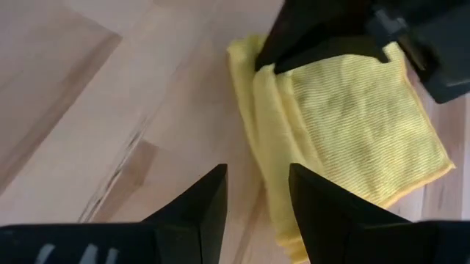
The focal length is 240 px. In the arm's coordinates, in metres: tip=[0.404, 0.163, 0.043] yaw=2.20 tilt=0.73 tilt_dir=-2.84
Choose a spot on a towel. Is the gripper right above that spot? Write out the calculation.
Towel: at (345, 125)
Where the gripper would land: (231, 184)
Offset right in the image ≈ 0.088 m
Offset up in the image ≈ 0.046 m
Image right, in the arm's axes = (cos(yaw), sin(yaw)) = (cos(2.20), sin(2.20)) = (-0.589, 0.808)
Image up, in the arm's axes = (-sin(yaw), cos(yaw)) = (-0.808, -0.589)
Move = offset right × image right + offset up × image up = 0.088 × (-0.589, 0.808) + 0.046 × (-0.808, -0.589) = (-0.089, 0.044) m
Target = tip + move = (0.404, 0.163) + (-0.089, 0.044) = (0.315, 0.207) m
Distance to move = √((-0.089)² + 0.044²) = 0.099 m
Lined up (within 0.02 m)? 0.099 ≥ 0.02, so no
